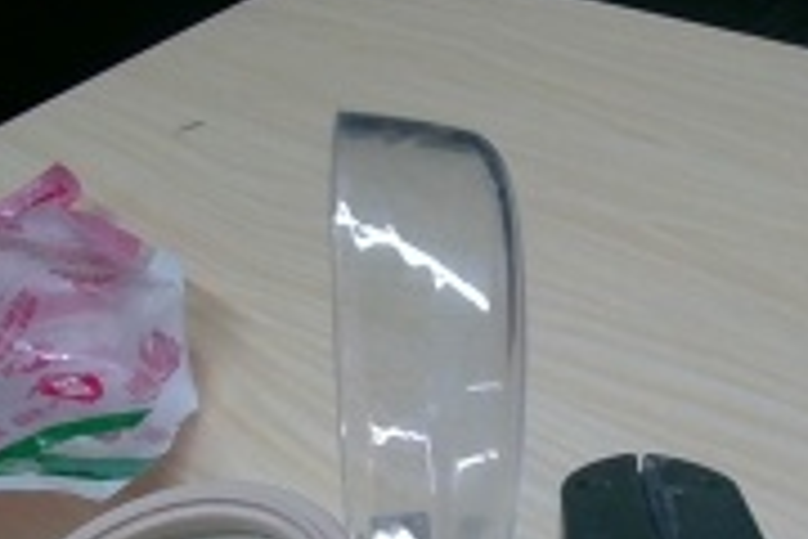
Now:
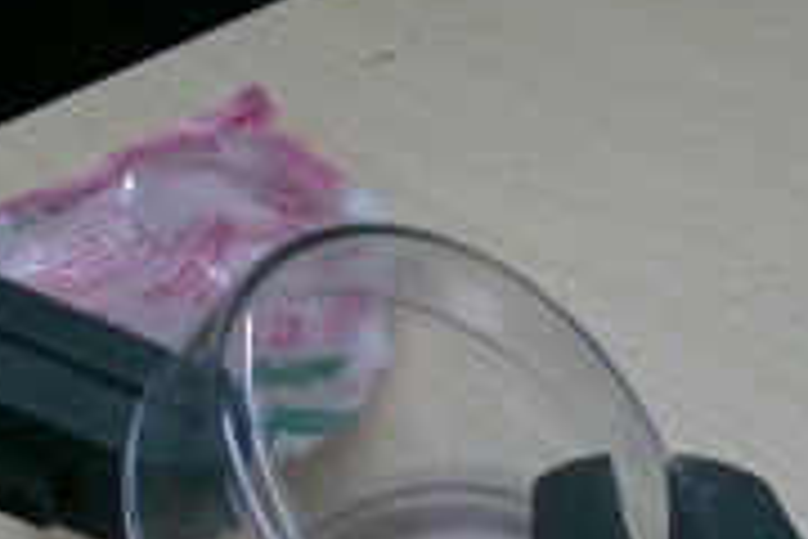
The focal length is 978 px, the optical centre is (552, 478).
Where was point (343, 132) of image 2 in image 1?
[152, 200]
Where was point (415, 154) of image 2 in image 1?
[220, 215]
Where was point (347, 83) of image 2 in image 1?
[155, 153]
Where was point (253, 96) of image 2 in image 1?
[59, 174]
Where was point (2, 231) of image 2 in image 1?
out of view
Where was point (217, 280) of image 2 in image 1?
[24, 352]
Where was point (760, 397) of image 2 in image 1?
[536, 402]
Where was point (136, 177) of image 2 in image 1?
out of view
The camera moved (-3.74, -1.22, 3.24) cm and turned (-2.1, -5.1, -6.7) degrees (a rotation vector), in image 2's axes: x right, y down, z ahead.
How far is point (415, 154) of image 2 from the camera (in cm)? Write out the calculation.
Same point in image 1: (220, 215)
Lens distortion: small
Without the rotation = (220, 215) rotated by (2.1, 5.1, 6.7) degrees = (345, 152)
Shift in x = 345 - 415 = -70 px
Pixels from centre = 345 - 552 = -207 px
Depth = (focal length * move right - pixels from centre * move ahead) / shift = (978 * (-3.74) - (-207) * 3.24) / (-70) = (-3657.72 - (-670.68)) / (-70) = -2987.04 / (-70) = 42.7 cm
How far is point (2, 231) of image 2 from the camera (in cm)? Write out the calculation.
Same point in image 1: out of view, so can't triangulate
Depth by eye ~ 35.1 cm
